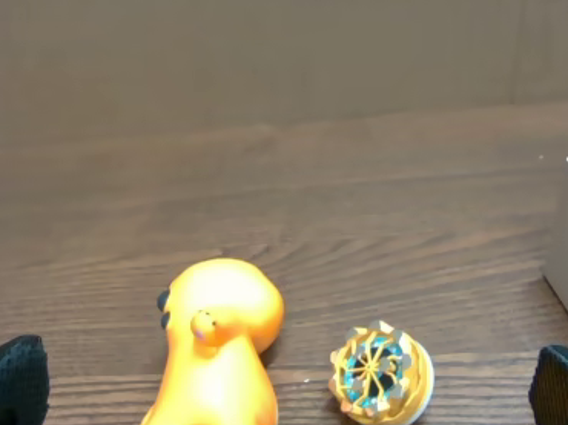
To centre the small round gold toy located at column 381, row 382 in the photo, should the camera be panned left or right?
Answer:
Right
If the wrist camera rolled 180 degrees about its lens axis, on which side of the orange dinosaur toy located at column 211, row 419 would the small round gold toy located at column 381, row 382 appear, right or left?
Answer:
Left
